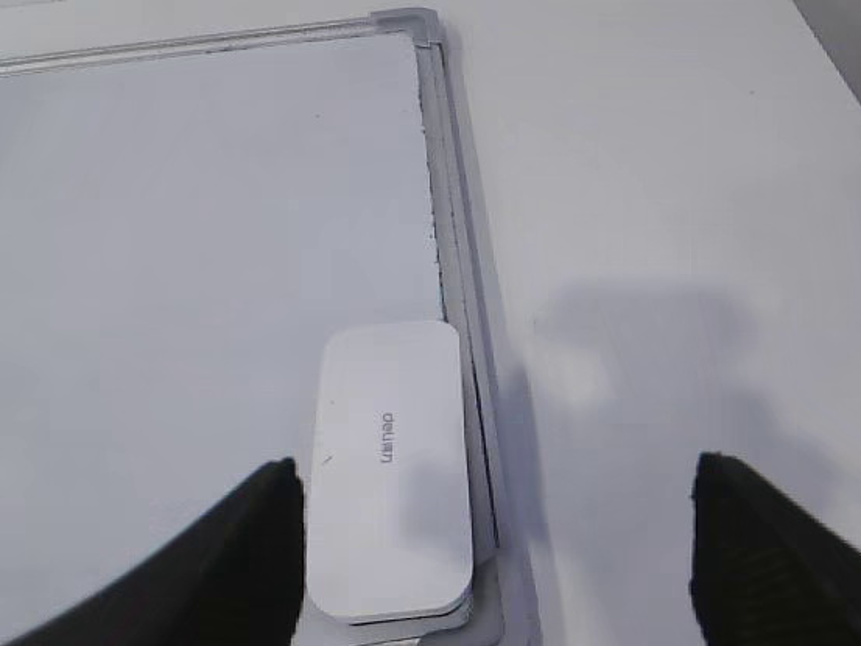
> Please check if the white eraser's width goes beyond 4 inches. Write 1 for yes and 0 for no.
0
